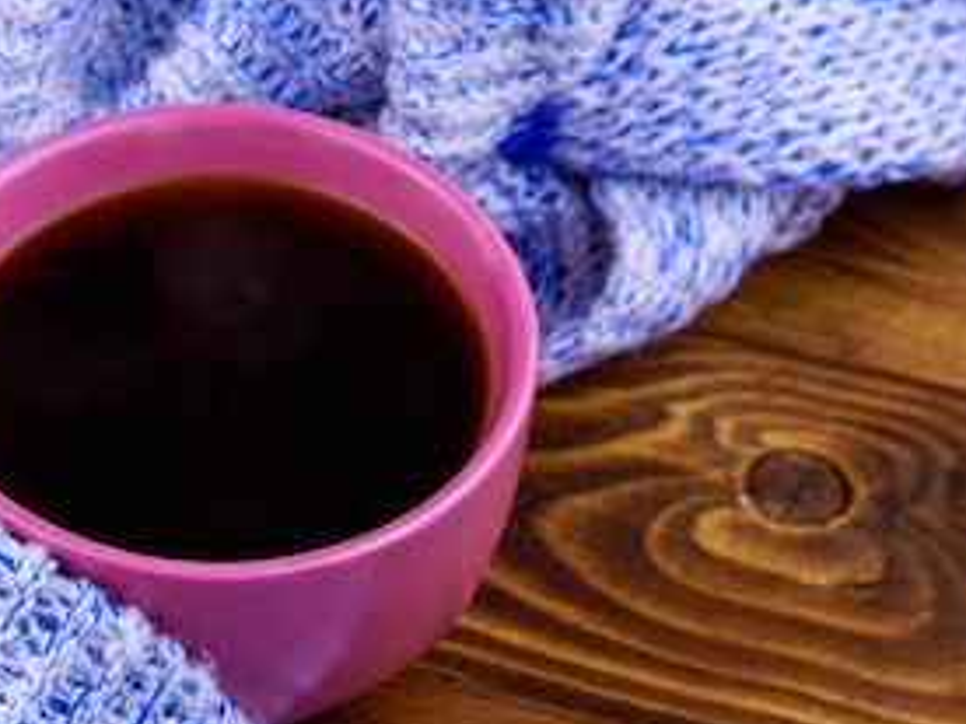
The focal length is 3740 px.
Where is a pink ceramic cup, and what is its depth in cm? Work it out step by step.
Position in the image: (292, 596)
Edges: (26, 148), (439, 631)
Size in the image = sqrt((439 - 26)^2 + (631 - 148)^2) = 635 px
Real size ≈ 9.3 cm
Distance from the camera = focal length * real size / size in the image = 3740 * 9.3 / 635 = 54.8 cm
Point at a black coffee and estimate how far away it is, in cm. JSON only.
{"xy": [215, 372], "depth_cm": 56.3}
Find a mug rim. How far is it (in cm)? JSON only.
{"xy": [211, 117], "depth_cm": 57.4}
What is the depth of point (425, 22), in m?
0.588
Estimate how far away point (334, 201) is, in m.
0.575
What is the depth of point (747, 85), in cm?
60.4
